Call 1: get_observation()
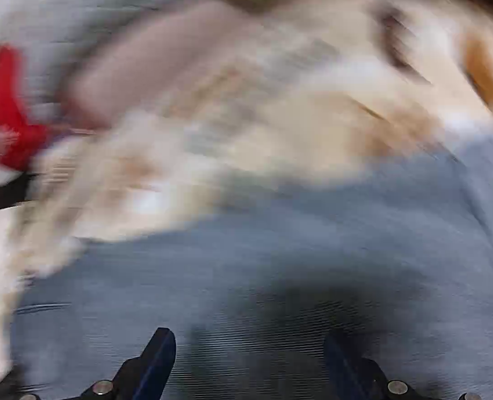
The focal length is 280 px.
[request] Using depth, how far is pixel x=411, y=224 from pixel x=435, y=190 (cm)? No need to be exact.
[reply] 3
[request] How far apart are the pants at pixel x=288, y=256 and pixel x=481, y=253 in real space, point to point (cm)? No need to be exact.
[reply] 11
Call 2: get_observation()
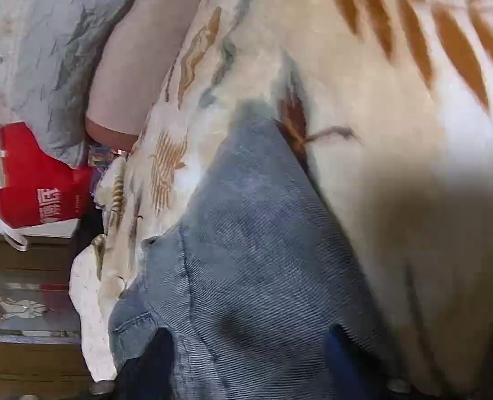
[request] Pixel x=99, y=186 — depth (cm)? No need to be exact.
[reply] 78
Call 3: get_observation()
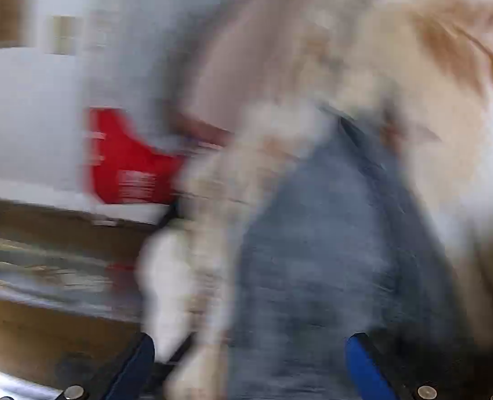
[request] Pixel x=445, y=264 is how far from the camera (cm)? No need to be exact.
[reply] 11
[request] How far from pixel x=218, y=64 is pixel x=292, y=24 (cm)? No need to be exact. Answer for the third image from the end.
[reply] 14
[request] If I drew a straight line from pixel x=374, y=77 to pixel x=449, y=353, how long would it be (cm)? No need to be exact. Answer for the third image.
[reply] 21
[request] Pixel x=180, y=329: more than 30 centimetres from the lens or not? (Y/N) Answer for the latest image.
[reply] Y
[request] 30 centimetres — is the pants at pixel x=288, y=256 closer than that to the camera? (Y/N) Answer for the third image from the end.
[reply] Y
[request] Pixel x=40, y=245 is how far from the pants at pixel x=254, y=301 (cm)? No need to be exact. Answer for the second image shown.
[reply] 161
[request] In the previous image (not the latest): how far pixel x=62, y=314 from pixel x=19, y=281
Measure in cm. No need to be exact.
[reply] 30
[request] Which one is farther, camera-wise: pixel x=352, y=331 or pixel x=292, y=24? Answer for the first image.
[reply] pixel x=292, y=24
